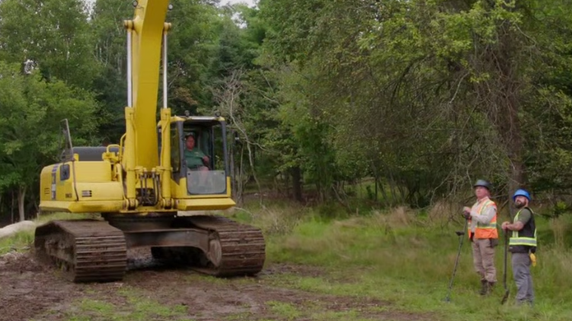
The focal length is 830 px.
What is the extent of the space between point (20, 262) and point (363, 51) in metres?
7.18

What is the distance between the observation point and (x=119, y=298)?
10586mm

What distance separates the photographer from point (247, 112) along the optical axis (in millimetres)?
35273

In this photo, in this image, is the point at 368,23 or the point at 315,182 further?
the point at 315,182

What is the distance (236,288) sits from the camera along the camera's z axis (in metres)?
11.4

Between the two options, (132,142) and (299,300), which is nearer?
(299,300)

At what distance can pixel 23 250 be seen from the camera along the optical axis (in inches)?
656

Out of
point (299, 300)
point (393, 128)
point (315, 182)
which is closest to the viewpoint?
point (299, 300)

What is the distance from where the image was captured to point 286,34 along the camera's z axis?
55.8ft

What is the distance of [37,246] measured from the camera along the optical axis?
50.2ft

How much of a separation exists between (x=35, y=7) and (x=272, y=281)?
33534 mm

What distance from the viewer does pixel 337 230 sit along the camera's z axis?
2134 centimetres

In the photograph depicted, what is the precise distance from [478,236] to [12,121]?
2874cm

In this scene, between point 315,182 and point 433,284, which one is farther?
point 315,182

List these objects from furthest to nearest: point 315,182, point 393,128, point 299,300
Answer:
point 315,182 > point 393,128 > point 299,300

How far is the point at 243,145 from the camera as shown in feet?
120

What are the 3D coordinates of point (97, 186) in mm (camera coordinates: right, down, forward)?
(-2914, 404, 12936)

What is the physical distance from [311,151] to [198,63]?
13420mm

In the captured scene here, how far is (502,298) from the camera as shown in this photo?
959 centimetres

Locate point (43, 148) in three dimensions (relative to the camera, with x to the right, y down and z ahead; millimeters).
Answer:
(-10309, -507, 35604)

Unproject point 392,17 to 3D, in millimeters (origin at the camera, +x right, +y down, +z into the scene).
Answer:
(1812, -2440, 14017)

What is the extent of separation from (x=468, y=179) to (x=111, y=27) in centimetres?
3441

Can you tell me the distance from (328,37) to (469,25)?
3283 mm
